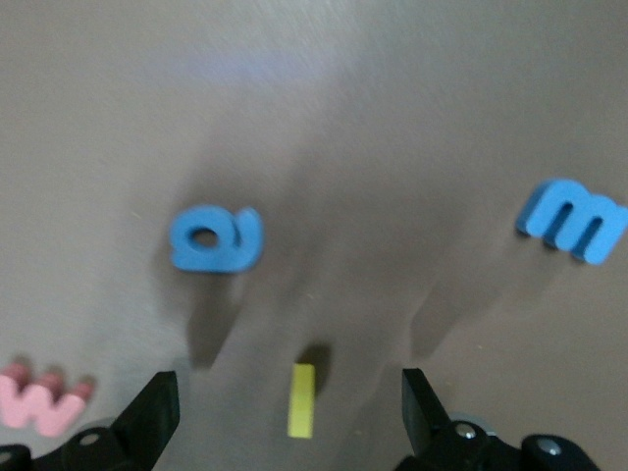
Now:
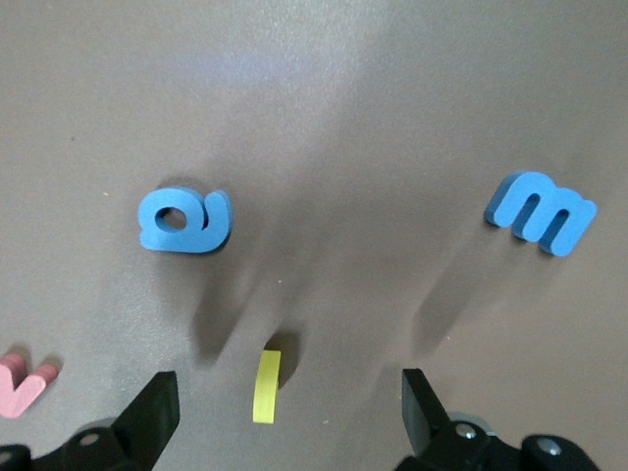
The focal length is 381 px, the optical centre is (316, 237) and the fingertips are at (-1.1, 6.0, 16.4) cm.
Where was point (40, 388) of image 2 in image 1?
[79, 407]
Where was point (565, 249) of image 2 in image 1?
[599, 257]
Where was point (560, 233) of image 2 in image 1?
[594, 240]
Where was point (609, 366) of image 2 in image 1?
out of view
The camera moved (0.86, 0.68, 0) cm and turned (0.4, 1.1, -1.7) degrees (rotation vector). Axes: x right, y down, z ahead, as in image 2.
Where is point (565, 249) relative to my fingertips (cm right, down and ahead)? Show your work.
Same point in image 1: (599, 257)
Lens distortion: small
Corrected for the turn = (599, 257) rotated by (-0.4, -1.1, 1.7) degrees = (587, 268)
Parallax in x = 587 - 565 = 22 px
Pixels from centre = 587 - 316 = 271 px
Depth = (focal length * move right - pixels from centre * move ahead) / parallax = (381 * 0.86 - 271 * 0) / 22 = (327.66 - 0) / 22 = 327.66 / 22 = 14.9 cm
Right of the camera ≈ 9.9 cm
Down from the camera ≈ 0.5 cm
Offset = (right, down, depth) - fingertips = (9.9, 0.5, 14.9) - (-1.1, 6.0, 16.4) = (11.0, -5.5, -1.5) cm
Is that point where the fingertips would close? no
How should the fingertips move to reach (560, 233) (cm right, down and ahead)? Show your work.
Same point in image 1: (594, 240)
Lens distortion: small
Corrected for the turn = (594, 240) rotated by (-0.4, -1.1, 1.7) degrees = (583, 251)
Parallax in x = 583 - 560 = 23 px
Pixels from centre = 583 - 316 = 267 px
Depth = (focal length * move right - pixels from centre * move ahead) / parallax = (381 * 0.86 - 267 * 0) / 23 = (327.66 - 0) / 23 = 327.66 / 23 = 14.2 cm
Right of the camera = (x - centre x) * depth / focal length = (560 - 316) * 14.2 / 381 = 9.1 cm
Down from the camera = (y - centre y) * depth / focal length = (233 - 237) * 14.2 / 381 = -0.1 cm
Offset = (right, down, depth) - fingertips = (9.1, -0.1, 14.2) - (-1.1, 6.0, 16.4) = (10.2, -6.1, -2.2) cm
Is that point where the fingertips would close? no
